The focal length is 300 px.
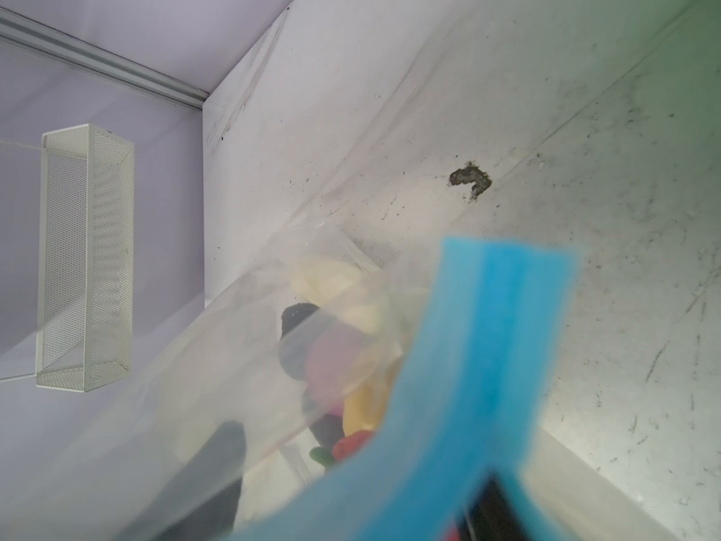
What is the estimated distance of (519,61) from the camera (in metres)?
0.207

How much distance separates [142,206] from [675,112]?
67.7 cm

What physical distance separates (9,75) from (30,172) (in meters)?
0.144

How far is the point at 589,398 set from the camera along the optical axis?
186 millimetres

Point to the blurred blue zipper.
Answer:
(474, 350)

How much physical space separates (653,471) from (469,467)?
0.159 meters

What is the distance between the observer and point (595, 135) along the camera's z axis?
0.596 feet

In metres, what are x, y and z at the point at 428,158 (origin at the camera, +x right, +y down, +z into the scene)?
(0.055, -0.086, 0.252)

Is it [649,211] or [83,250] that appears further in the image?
[83,250]

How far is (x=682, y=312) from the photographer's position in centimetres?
16.1

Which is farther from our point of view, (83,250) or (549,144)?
(83,250)

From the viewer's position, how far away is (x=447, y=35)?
0.240 metres

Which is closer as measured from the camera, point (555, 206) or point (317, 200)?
point (555, 206)

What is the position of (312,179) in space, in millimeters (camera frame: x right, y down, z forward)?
(-58, -101, 352)

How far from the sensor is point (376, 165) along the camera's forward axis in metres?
0.288

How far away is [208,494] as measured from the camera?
73mm

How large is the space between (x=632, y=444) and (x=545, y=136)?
170 mm

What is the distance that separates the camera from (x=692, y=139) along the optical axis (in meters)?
0.158

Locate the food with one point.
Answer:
(335, 365)
